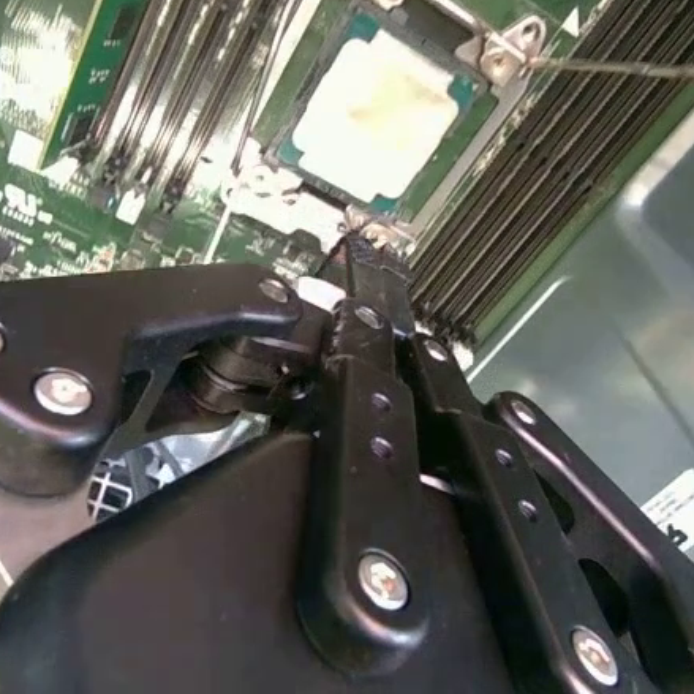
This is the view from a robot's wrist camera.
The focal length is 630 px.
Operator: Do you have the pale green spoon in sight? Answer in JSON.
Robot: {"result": false}
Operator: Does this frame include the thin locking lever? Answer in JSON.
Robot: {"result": true}
